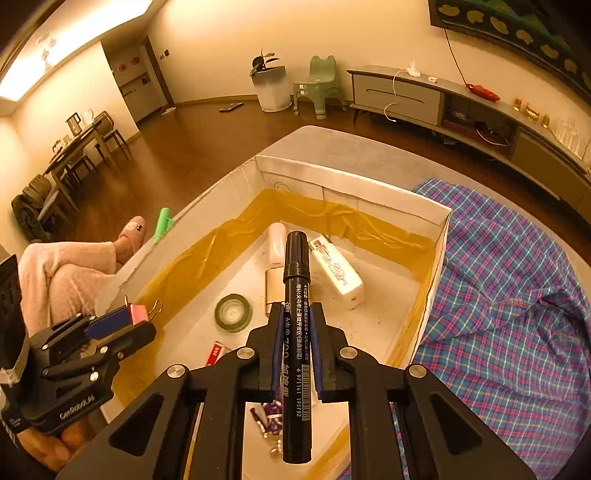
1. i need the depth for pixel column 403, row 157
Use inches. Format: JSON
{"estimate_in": 15.8}
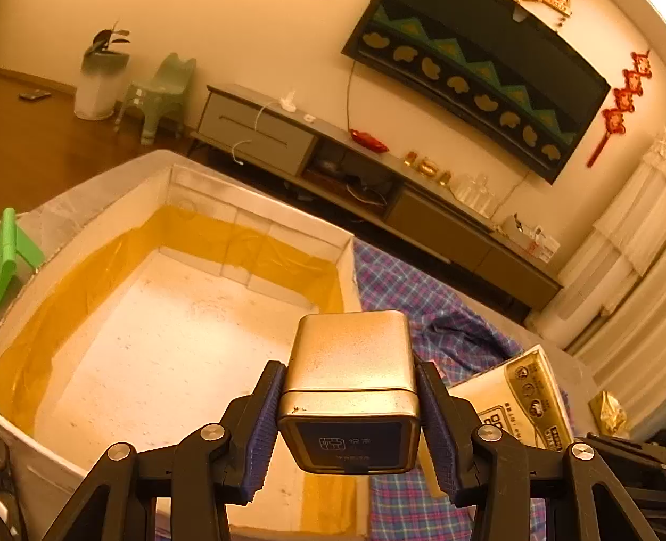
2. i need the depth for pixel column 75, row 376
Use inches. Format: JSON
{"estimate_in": 8.2}
